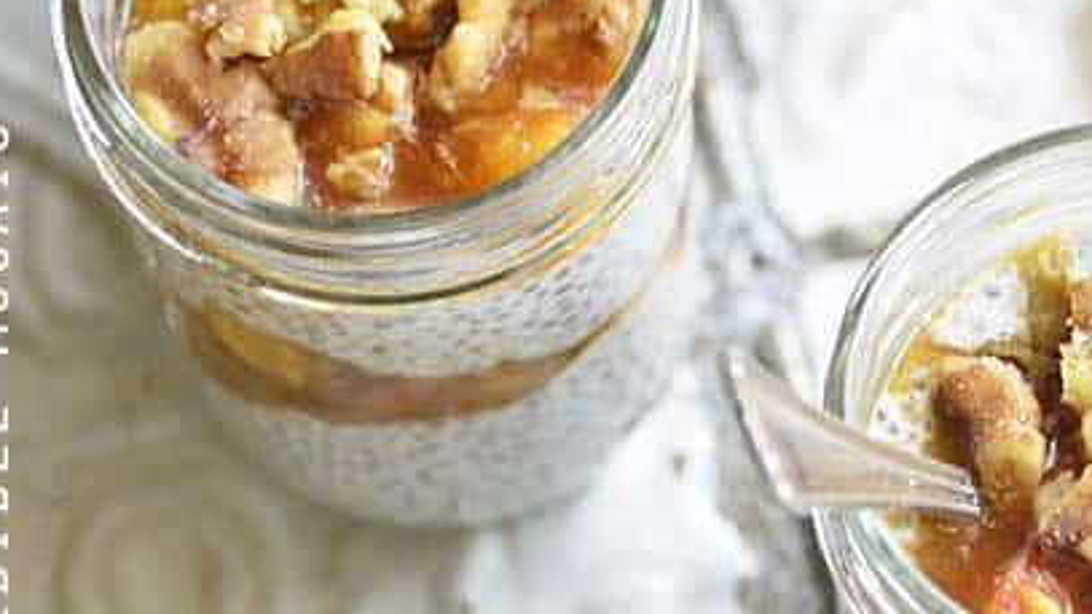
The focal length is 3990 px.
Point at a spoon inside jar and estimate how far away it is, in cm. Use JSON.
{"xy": [835, 454], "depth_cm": 45.2}
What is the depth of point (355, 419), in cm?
50.7
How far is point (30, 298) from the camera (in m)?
0.55
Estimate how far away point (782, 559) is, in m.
0.54
